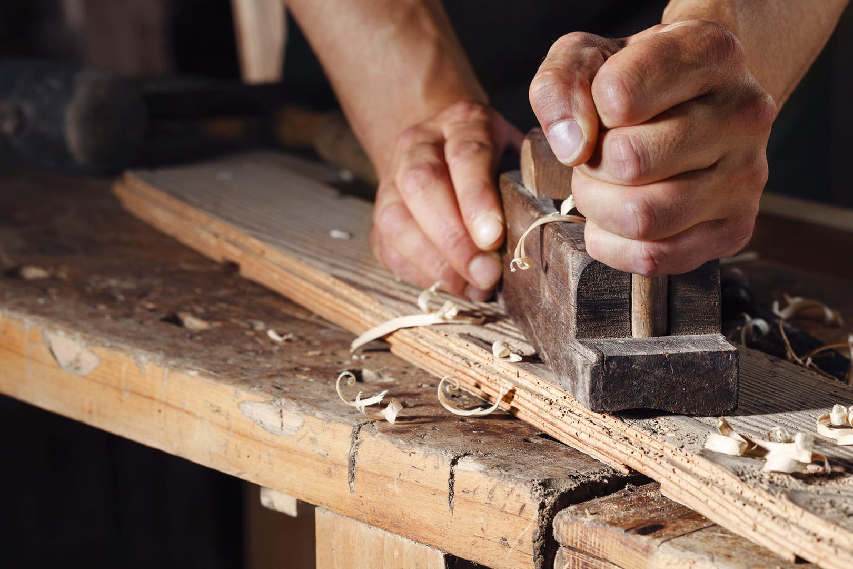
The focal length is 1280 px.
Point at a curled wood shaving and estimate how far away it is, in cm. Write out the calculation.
Position in the image: (416, 319)
Endpoints: (350, 344), (479, 317)
Span in pixels = √((479 − 350)² + (344 − 317)²) = 132 px
Physical span ≈ 6.5 cm
Distance from the camera = focal length × physical span / span in pixels = 1280 × 6.5 / 132 = 63.0 cm
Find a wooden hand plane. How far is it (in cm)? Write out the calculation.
Position in the image: (611, 308)
Endpoints: (501, 177), (715, 413)
Span in pixels = √((715 − 501)² + (413 − 177)²) = 319 px
Physical span ≈ 13.0 cm
Distance from the camera = focal length × physical span / span in pixels = 1280 × 13.0 / 319 = 52.2 cm
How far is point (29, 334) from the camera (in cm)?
66.3
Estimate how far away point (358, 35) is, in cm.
79.3
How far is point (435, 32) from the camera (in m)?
0.784
